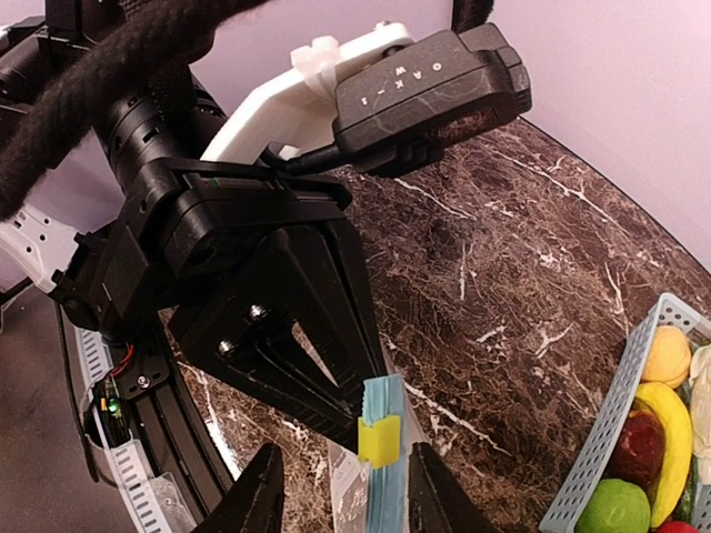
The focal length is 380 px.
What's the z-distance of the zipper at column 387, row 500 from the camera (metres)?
roughly 0.098 meters
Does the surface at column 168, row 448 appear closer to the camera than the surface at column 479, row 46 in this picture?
no
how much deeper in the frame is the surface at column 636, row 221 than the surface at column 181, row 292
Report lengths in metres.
roughly 0.373 meters
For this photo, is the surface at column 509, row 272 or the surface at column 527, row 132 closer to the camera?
the surface at column 509, row 272
